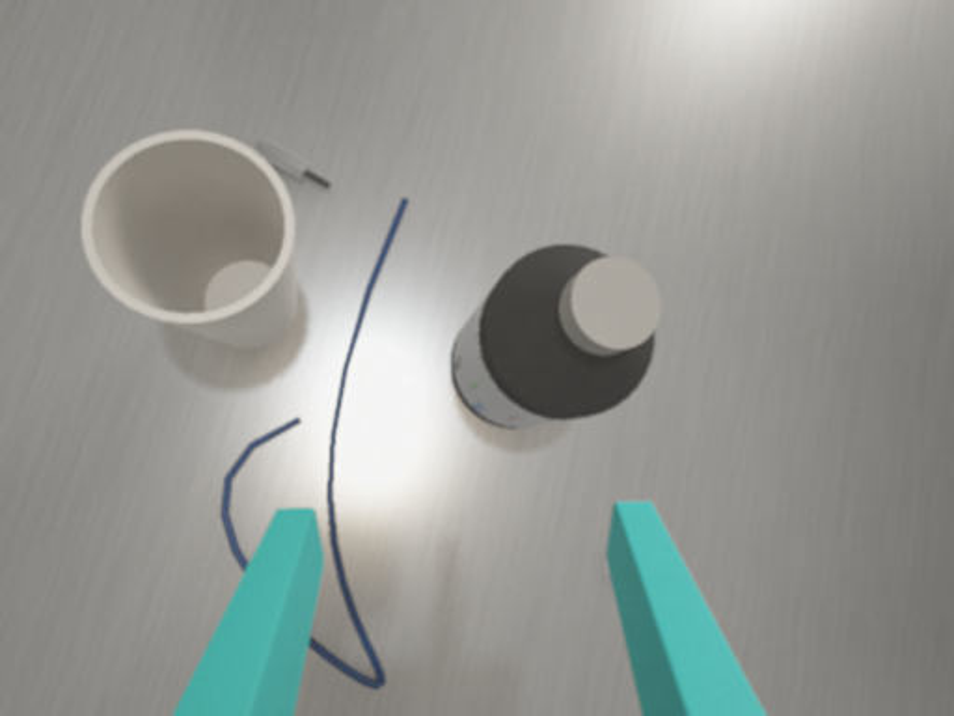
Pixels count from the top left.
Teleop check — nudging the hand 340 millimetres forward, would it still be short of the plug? nope
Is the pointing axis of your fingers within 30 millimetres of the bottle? nope
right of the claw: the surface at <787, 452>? yep
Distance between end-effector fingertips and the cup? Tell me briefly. Roughly 233 millimetres.
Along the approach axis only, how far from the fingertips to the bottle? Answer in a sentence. The bottle is 116 millimetres ahead.
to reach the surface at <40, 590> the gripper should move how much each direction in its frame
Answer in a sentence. The surface at <40, 590> is 195 millimetres left, 164 millimetres down and 127 millimetres forward.
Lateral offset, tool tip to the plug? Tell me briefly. Something like 90 millimetres left.
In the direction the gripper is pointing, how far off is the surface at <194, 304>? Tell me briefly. Close to 201 millimetres.
